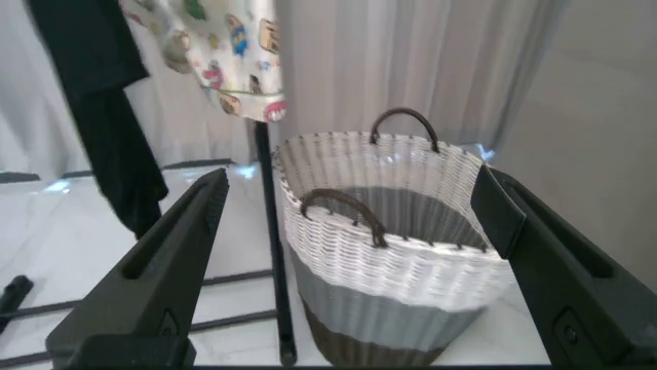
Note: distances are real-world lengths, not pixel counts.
Between pixel column 457, row 190 and pixel column 85, row 28, the distance is 27.0 inches.
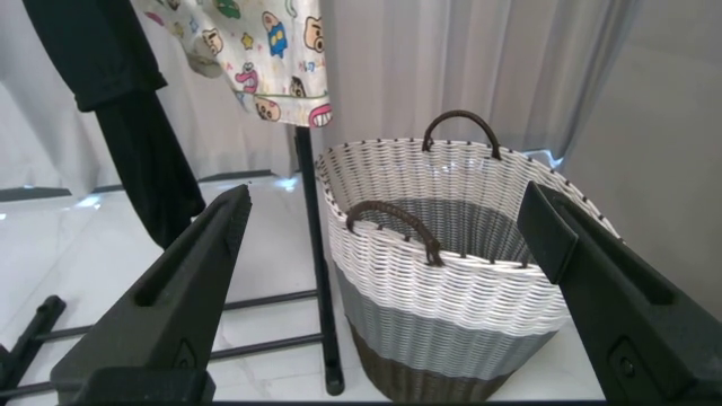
Between pixel column 392, row 262 and pixel column 445, row 226, the distance is 13.8 inches.
